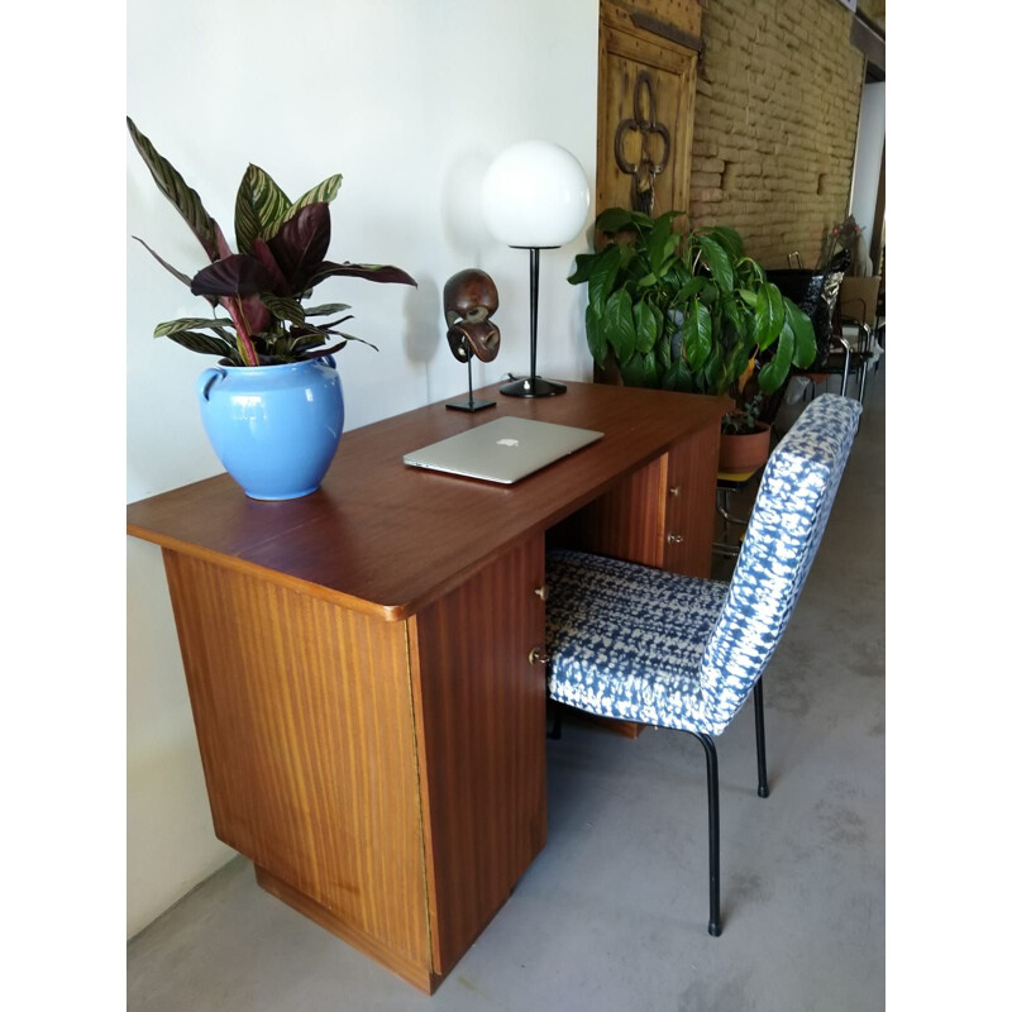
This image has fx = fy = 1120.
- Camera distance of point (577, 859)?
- 2.2 m
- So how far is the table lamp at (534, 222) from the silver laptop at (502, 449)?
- 0.6 m
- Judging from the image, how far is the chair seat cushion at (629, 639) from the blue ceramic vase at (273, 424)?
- 0.8 m
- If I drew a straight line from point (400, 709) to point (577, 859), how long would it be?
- 0.7 m
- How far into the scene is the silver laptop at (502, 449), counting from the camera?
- 2.1 m
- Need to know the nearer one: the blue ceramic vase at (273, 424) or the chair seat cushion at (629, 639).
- the blue ceramic vase
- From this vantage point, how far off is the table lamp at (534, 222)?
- 2.4 m
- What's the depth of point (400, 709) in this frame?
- 1.6 m
